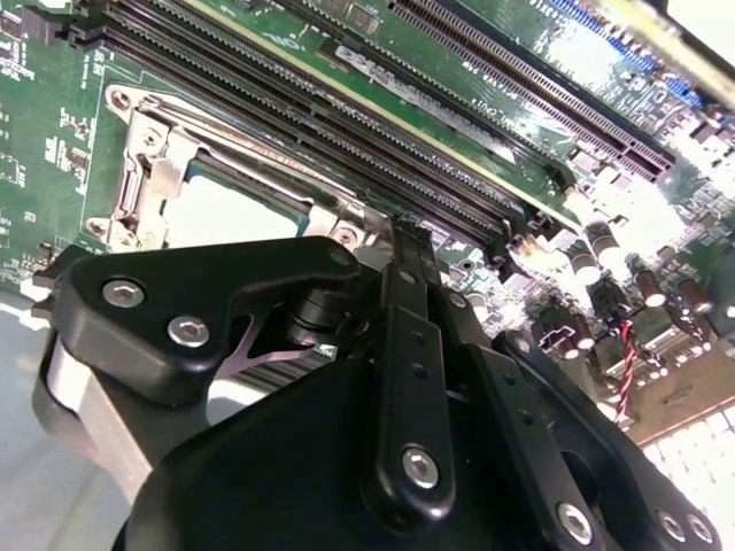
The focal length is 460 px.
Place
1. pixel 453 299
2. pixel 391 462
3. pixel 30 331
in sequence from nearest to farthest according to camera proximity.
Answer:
pixel 391 462, pixel 453 299, pixel 30 331

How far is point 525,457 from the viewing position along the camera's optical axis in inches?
2.81

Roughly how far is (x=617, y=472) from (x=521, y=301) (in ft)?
0.301

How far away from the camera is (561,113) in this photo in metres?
0.117

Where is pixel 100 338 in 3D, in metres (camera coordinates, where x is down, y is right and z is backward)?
(0.010, -0.040, -0.067)

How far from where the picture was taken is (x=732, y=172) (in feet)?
0.439

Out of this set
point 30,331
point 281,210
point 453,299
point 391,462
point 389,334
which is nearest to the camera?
point 391,462

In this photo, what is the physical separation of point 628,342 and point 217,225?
14.4 centimetres

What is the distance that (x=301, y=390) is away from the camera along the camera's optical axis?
0.075m

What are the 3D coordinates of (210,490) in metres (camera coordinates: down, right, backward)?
(0.026, -0.019, -0.054)

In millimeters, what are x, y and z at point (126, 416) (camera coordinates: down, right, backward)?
(21, -35, -66)

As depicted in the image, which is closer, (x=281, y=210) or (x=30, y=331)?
(x=281, y=210)

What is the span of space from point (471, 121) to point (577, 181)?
4.0cm

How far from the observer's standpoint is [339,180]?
14.8cm

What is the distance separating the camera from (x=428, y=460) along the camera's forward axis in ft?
0.212

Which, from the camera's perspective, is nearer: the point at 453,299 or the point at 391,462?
the point at 391,462

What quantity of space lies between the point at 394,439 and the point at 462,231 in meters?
0.098

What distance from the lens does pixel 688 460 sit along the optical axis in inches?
5.89

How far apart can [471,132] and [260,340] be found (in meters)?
0.077

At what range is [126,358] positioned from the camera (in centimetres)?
6.7

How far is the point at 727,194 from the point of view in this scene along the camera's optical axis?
0.138 m

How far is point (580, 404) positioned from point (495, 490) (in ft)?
0.134

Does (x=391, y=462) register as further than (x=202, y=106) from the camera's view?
No
